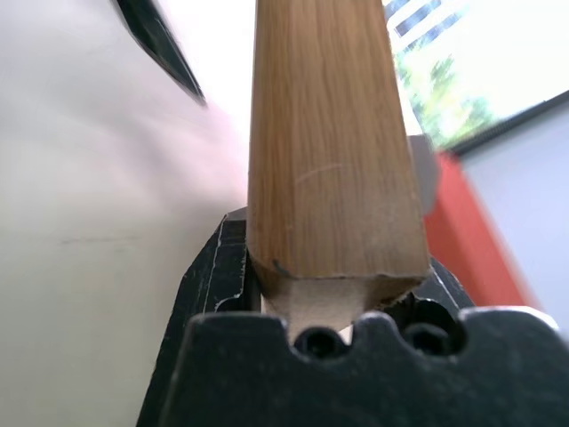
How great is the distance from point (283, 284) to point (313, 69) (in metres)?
0.042

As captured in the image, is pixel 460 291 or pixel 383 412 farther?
pixel 460 291

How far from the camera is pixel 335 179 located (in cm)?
6.2

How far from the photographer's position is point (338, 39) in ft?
0.238

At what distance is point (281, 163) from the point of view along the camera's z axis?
0.063 m

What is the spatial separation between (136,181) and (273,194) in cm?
11.0

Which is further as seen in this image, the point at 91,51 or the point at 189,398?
the point at 91,51

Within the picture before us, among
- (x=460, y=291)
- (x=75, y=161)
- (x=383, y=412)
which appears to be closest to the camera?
(x=383, y=412)

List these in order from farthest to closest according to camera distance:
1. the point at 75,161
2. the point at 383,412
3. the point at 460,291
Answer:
the point at 75,161 > the point at 460,291 > the point at 383,412

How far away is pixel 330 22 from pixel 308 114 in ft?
0.079

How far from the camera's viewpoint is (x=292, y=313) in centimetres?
7.2

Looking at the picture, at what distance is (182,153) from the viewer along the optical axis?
0.180m

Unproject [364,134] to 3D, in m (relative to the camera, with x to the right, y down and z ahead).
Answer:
(0.016, -0.015, 0.065)

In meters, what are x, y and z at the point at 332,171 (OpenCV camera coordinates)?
(0.009, -0.007, 0.062)

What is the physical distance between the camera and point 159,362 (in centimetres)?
6.5

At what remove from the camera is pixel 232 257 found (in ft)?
0.236

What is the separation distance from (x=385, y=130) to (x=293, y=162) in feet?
0.062

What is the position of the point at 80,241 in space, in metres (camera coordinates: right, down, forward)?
(-0.071, 0.010, 0.123)

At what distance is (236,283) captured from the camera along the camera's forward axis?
0.216 feet

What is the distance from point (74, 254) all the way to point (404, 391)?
0.371ft

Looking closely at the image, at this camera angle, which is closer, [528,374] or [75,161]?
[528,374]

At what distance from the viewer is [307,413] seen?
1.99 inches
